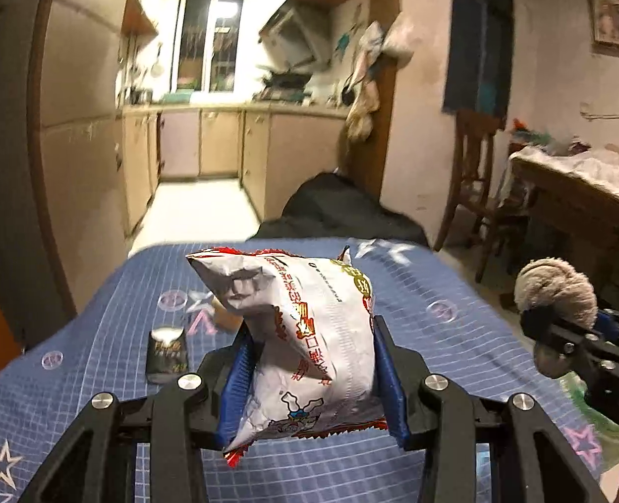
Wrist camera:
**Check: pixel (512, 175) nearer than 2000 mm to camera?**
yes

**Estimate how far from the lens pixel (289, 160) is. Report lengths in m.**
1.694 m

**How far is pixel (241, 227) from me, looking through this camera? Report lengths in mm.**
2002 mm

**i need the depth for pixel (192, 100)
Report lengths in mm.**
2864 mm

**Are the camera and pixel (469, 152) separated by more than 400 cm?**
no

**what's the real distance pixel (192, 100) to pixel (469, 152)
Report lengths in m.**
2.783 m

